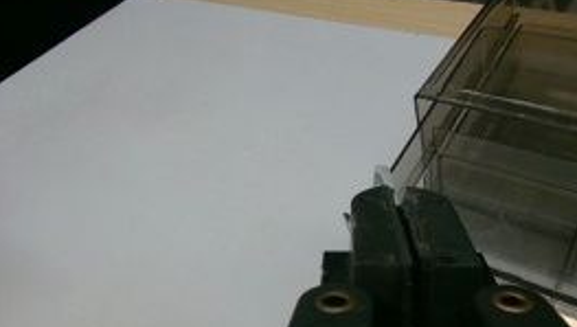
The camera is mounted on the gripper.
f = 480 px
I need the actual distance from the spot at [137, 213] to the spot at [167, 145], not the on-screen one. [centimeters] About 7.1 cm.
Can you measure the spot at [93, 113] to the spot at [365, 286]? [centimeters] About 45.0 cm.
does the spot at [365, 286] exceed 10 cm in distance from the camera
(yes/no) No.
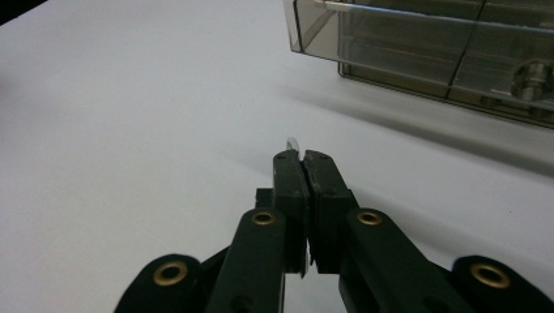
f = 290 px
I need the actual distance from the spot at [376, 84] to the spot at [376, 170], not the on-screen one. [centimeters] About 7.9 cm.
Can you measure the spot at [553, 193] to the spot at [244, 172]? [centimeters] About 17.7 cm.
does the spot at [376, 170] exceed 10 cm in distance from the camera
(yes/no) Yes.
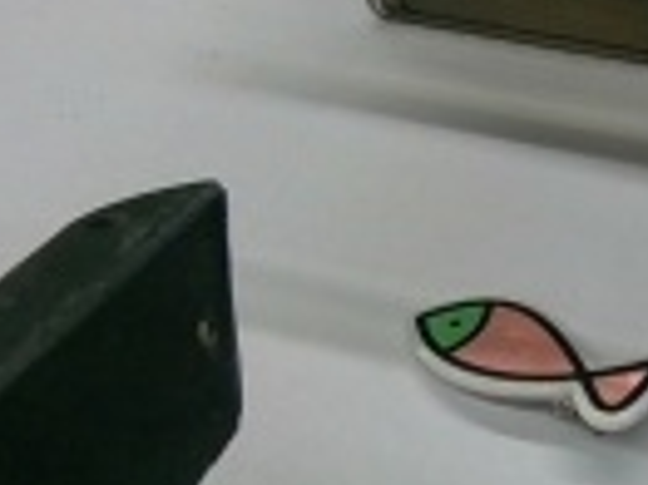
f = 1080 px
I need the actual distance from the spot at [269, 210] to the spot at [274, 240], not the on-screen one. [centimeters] About 1.0 cm.
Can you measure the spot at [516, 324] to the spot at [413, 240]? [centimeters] About 3.9 cm.
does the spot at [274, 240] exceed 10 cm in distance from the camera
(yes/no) Yes.
